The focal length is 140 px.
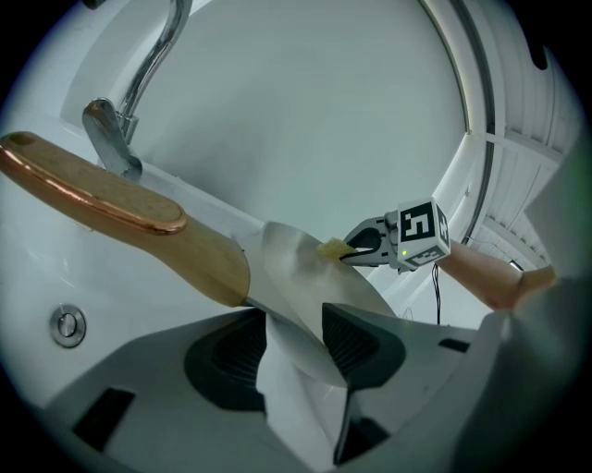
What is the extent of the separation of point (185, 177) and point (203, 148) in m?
0.088

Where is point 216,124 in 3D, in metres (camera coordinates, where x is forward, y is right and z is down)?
(0.254, -0.189, -0.271)

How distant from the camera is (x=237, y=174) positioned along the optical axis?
33.6 centimetres

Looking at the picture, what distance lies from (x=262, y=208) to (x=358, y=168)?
37.4 cm

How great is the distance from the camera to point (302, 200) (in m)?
0.447

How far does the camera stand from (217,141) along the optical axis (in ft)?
0.907

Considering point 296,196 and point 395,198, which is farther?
point 395,198

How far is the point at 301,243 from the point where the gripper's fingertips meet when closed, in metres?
0.201

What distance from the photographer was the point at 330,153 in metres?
0.396

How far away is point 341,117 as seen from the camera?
1.122 feet

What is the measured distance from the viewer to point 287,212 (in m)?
0.450

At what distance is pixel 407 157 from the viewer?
518 mm

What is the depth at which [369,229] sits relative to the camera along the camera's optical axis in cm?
25.7

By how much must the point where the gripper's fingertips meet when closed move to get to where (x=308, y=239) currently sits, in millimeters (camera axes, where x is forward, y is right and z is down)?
(209, 21, -47)

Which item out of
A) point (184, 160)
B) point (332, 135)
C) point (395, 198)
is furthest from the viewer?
point (395, 198)

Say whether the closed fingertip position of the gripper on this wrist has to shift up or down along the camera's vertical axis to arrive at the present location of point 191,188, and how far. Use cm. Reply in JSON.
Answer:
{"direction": "up", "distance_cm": 13.4}

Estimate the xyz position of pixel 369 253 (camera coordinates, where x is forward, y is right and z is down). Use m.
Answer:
(0.239, 0.136, 0.031)

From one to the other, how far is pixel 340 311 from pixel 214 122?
426mm

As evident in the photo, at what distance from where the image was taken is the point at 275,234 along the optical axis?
9.59 inches

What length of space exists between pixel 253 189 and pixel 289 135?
182mm

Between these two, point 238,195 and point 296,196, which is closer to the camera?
point 238,195

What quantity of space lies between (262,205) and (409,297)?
4.534 feet

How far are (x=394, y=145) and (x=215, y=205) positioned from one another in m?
0.694

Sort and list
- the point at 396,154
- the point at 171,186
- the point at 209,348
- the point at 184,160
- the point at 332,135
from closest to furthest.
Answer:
the point at 209,348
the point at 171,186
the point at 184,160
the point at 332,135
the point at 396,154

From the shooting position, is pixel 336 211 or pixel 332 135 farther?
pixel 336 211

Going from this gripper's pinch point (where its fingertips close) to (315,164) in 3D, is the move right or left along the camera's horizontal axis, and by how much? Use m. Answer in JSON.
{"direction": "right", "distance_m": 0.053}

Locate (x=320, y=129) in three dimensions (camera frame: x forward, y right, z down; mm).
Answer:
(346, 72, -314)
